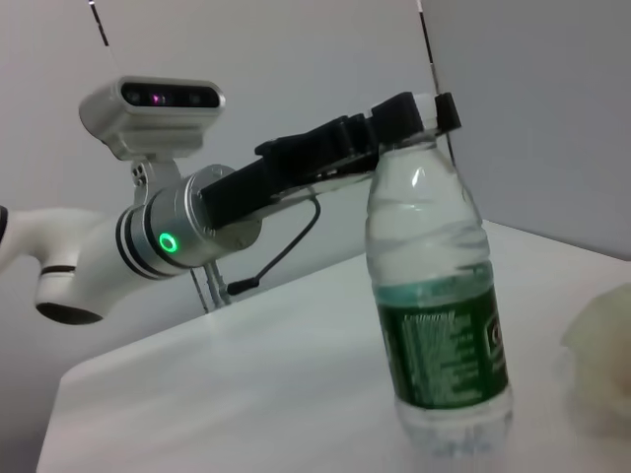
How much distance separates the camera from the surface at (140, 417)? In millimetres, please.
584 millimetres

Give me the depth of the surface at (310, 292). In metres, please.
0.774 metres

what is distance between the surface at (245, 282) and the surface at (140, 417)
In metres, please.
0.258 metres

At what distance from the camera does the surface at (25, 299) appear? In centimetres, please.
75.3 centimetres

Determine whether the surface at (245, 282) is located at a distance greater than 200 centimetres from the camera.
No

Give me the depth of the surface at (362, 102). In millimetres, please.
815 millimetres

